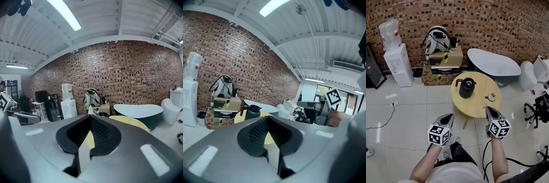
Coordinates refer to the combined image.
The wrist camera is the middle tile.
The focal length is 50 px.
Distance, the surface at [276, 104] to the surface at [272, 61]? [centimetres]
182.1
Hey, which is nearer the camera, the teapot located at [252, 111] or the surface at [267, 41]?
teapot located at [252, 111]
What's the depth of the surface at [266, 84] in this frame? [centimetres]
178.9
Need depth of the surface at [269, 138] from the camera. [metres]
0.373
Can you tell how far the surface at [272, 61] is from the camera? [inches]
68.0
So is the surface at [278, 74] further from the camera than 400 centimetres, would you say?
No
